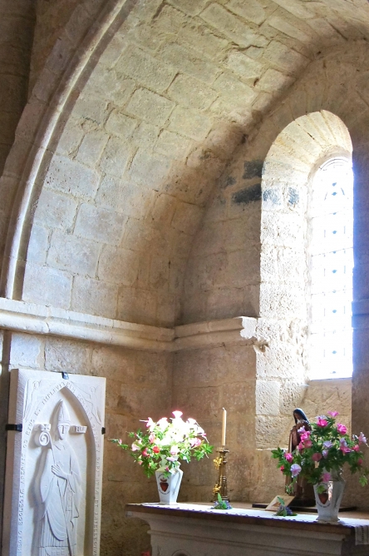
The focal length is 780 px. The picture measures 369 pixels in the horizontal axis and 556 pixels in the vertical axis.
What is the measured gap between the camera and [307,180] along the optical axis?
6634 mm

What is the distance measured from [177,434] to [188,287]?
1.73 m

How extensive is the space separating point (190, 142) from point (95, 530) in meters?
3.18

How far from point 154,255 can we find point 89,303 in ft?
2.62

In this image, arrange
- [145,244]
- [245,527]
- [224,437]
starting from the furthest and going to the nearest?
[145,244]
[224,437]
[245,527]

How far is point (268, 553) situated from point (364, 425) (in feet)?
3.73

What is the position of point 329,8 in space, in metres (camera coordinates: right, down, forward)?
(1.00, -1.84, 5.42)

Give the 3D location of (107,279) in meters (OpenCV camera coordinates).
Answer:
(-0.63, 0.01, 6.53)

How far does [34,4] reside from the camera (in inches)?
253

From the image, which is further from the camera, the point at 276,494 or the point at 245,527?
the point at 276,494

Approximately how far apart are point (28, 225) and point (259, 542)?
2.86 m

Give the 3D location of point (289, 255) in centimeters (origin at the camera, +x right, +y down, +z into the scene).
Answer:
(86, -18, 640)

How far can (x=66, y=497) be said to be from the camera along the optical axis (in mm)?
5828

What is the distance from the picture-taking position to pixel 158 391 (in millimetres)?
6782

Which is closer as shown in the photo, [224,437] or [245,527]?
[245,527]

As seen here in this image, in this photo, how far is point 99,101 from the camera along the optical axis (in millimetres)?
5965

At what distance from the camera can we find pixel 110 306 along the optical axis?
652cm

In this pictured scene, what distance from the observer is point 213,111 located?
6385 mm

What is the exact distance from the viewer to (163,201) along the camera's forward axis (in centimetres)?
672

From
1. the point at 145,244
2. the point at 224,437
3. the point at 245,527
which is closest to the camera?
the point at 245,527

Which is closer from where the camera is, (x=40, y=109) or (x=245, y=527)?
(x=245, y=527)

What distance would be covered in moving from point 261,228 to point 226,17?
1.64 metres

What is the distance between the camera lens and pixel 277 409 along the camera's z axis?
20.0ft
